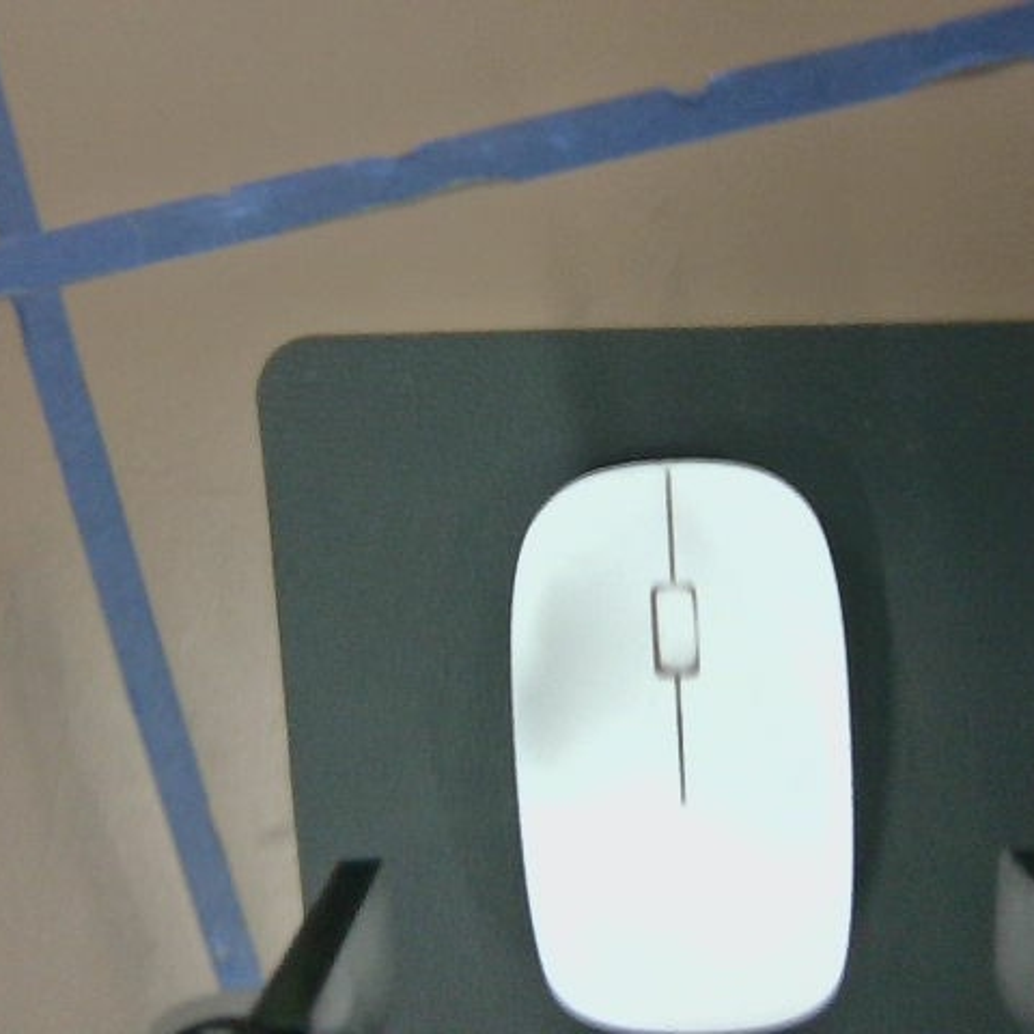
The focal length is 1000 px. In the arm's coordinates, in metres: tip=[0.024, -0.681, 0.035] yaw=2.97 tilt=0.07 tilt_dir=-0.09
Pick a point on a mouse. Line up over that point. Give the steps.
Mouse: pixel (681, 757)
Spot straight below the gripper: (687, 827)
Error right in the image ~ 0.000 m
Error up in the image ~ 0.013 m
Image right, in the arm's axes = (cos(yaw), sin(yaw)) = (cos(2.97), sin(2.97)) = (-0.985, 0.171)
Image up, in the arm's axes = (-sin(yaw), cos(yaw)) = (-0.171, -0.985)
Move = error right * image right + error up * image up = 0.000 * (-0.985, 0.171) + 0.013 * (-0.171, -0.985) = (-0.002, -0.013) m
New position = tip + move = (0.024, -0.681) + (-0.002, -0.013) = (0.022, -0.694) m
Length of the move = sqrt((-0.002)**2 + (-0.013)**2) = 0.013 m
Lined up already (within 0.02 m)? 0.013 < 0.02, so yes
